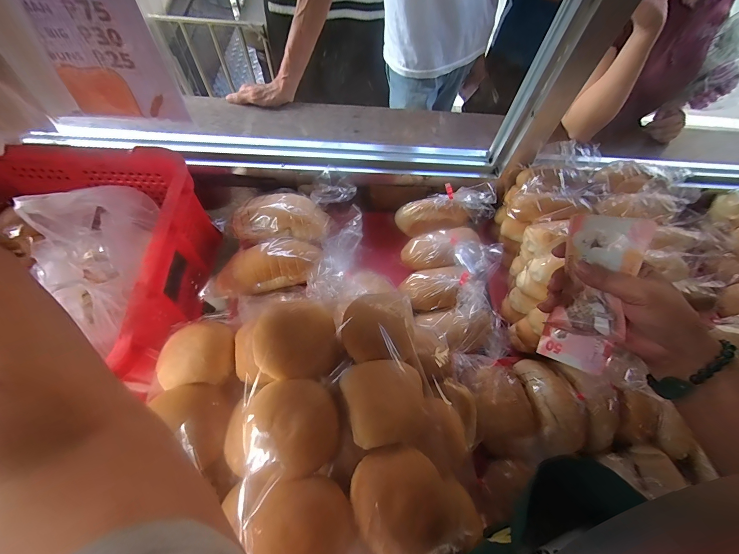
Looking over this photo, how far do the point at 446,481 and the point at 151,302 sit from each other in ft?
1.362

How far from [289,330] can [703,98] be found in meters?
1.033

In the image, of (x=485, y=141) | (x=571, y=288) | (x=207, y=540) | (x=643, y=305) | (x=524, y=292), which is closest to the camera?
(x=207, y=540)

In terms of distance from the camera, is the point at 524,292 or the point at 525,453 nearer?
the point at 525,453

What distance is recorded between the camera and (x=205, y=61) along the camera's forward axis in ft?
5.829

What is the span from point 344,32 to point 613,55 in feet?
3.108

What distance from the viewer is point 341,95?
1348 millimetres

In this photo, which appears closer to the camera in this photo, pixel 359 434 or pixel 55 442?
pixel 55 442

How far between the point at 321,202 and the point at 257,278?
17.8 cm

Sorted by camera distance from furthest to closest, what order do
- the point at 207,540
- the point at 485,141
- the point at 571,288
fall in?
the point at 485,141 → the point at 571,288 → the point at 207,540

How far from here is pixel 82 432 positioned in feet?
0.592

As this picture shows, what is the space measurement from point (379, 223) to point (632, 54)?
0.549 meters

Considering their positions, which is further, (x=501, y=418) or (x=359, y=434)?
(x=501, y=418)

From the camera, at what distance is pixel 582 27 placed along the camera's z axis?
1.290 ft

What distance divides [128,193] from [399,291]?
1.484ft

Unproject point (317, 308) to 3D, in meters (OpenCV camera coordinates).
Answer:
(-0.059, 0.035, 0.369)

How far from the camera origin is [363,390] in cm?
31.8

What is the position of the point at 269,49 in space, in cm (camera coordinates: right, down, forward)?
(-39.3, -89.1, 128.1)

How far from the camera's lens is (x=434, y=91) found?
1035 mm

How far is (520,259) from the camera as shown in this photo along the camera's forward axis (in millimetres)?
554

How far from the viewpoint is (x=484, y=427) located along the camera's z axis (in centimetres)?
46.9

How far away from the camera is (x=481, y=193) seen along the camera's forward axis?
563mm

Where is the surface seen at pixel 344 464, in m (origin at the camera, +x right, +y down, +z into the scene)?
(-0.025, 0.191, 0.334)
